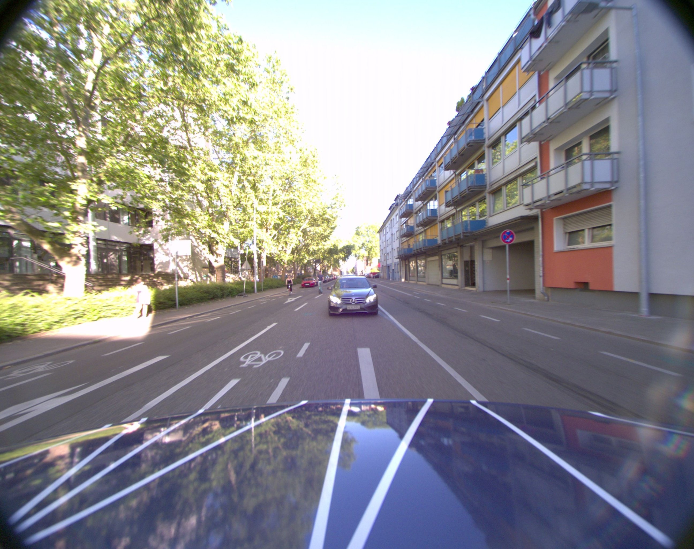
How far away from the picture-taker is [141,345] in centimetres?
666

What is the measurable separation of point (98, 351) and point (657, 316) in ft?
49.3

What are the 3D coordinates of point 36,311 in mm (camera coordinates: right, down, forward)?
(-9514, 1051, 7432)

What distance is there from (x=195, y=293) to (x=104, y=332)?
7.17 meters

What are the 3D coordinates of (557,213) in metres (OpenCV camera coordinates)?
(8.23, -2.50, 9.61)

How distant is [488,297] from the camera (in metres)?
13.9

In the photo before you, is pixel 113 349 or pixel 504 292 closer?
pixel 113 349

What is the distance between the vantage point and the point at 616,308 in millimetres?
7758

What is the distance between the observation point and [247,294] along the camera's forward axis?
21.4 m

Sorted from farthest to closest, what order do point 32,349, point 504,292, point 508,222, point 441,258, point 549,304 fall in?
point 441,258 → point 504,292 → point 508,222 → point 549,304 → point 32,349

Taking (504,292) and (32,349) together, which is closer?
(32,349)

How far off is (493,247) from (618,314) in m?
8.16

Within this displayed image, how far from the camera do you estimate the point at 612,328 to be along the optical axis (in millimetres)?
6300

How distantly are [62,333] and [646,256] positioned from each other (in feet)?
56.5

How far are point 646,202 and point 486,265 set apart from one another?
945 centimetres

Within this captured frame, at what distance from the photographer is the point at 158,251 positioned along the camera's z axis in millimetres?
25345

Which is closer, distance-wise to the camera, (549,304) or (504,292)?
(549,304)

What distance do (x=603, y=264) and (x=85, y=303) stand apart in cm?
1779

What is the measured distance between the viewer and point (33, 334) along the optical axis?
6.90 meters

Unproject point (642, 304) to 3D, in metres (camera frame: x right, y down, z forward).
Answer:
(8.09, 0.75, 6.69)

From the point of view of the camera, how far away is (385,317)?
9.17m

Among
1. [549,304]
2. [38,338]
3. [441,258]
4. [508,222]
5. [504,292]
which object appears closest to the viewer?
[38,338]

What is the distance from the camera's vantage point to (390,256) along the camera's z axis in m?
49.8
